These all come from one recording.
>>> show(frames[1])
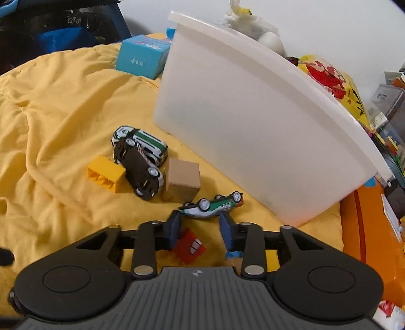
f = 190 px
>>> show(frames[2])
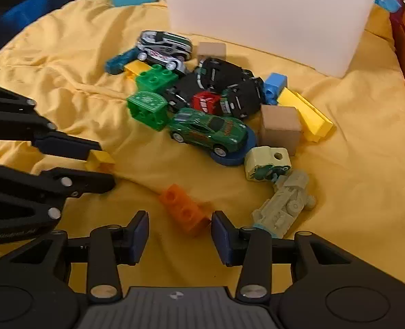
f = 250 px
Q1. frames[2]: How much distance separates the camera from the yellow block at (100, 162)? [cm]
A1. Approx. 18 cm.

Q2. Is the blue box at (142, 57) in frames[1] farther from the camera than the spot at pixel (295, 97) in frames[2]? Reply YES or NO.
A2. YES.

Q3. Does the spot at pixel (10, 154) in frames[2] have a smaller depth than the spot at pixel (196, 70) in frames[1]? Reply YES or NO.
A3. NO.

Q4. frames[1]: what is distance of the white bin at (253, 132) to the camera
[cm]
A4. Approx. 17 cm.

